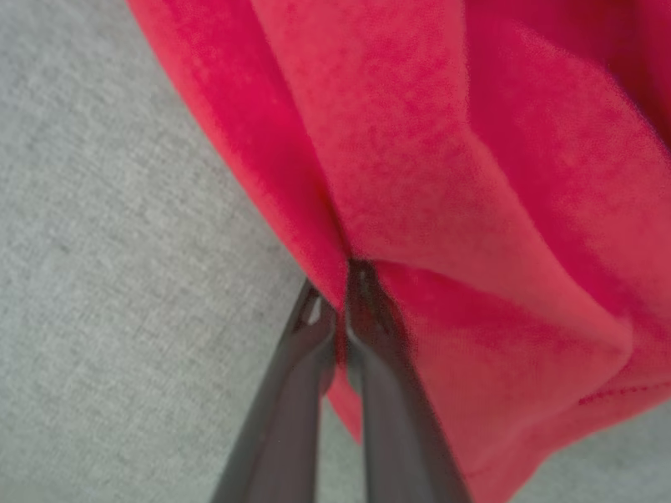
Of pixel (184, 394) and pixel (211, 116), the one with the larger depth is pixel (184, 394).
Of pixel (144, 341) and pixel (147, 83), the one with the larger depth is pixel (144, 341).
Of pixel (186, 206) and pixel (199, 491), the one with the larger depth is pixel (199, 491).
The 3D distance between pixel (144, 341) and pixel (186, 206) comes to 4.0 cm.
Taking depth into account, pixel (199, 289) and pixel (184, 394) are 3.4 cm apart.
Pixel (199, 289) has a depth from the camera of 10.2 cm.
The real-world distance between pixel (199, 491) and pixel (147, 83) is approximately 12.2 cm.
